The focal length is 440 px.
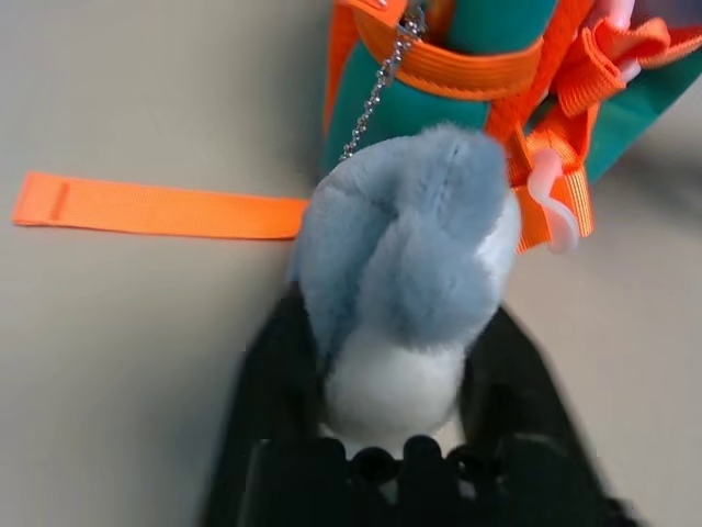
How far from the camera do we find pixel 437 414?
0.089 meters

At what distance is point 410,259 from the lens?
0.243 ft

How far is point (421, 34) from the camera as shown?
11.9 centimetres

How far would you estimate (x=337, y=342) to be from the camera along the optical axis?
0.094m

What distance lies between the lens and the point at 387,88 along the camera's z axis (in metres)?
0.131

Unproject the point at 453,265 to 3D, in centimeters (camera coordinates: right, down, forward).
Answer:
(1.7, 0.0, 7.4)

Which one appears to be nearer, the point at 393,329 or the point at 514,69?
the point at 393,329

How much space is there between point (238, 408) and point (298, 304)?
0.031 meters

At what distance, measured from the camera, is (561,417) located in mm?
73

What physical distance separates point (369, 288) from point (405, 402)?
0.024 metres

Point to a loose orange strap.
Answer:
(165, 209)

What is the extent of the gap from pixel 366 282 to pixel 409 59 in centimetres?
7.3

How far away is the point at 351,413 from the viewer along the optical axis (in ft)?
0.299

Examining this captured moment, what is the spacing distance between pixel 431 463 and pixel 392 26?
0.106 m

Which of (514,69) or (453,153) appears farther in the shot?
(514,69)

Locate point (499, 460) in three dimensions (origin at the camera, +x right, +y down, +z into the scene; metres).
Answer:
(0.022, 0.029, 0.065)

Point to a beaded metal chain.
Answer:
[376, 97]

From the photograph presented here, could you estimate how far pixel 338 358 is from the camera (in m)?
0.092
